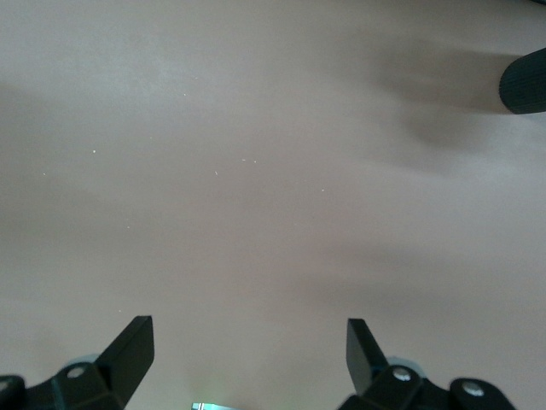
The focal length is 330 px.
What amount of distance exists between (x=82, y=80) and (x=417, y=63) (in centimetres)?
57.5

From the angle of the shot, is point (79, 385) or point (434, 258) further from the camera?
point (434, 258)

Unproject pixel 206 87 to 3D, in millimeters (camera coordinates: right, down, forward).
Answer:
(-119, -204, 565)

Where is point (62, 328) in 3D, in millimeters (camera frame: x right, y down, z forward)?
(-424, 243, 652)

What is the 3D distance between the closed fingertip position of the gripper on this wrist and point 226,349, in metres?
0.551

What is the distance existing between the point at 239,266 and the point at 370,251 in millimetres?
249

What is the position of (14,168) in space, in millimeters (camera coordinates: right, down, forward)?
(-471, -68, 592)

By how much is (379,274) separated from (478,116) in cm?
33.1

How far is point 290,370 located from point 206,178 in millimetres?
418

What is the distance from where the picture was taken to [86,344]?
0.658 meters

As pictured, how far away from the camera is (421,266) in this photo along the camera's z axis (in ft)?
2.045

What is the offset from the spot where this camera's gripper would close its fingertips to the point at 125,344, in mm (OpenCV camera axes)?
(-45, -8, -40)

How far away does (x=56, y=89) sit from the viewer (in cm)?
56.6

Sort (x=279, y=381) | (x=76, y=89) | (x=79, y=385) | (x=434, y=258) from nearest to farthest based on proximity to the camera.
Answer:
(x=79, y=385)
(x=76, y=89)
(x=434, y=258)
(x=279, y=381)

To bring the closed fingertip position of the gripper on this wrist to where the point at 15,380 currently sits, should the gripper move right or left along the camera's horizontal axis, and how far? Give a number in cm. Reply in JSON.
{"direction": "left", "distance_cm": 8.0}

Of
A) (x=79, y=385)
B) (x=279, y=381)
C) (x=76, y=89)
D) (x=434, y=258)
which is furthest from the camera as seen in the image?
(x=279, y=381)

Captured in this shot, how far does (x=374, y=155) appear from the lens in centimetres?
58.5

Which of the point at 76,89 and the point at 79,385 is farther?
the point at 76,89

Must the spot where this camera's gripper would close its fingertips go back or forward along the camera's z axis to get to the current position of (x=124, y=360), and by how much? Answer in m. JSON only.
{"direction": "back", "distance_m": 0.042}

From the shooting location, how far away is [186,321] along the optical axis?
2.123 feet

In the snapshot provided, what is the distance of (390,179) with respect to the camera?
59.3cm

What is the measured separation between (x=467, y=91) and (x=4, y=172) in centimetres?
83.4

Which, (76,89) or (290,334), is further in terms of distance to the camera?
(290,334)

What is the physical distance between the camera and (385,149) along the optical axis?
0.583 metres

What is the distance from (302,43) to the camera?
1.809ft

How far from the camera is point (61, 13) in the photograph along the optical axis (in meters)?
0.544

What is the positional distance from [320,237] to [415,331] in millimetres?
274
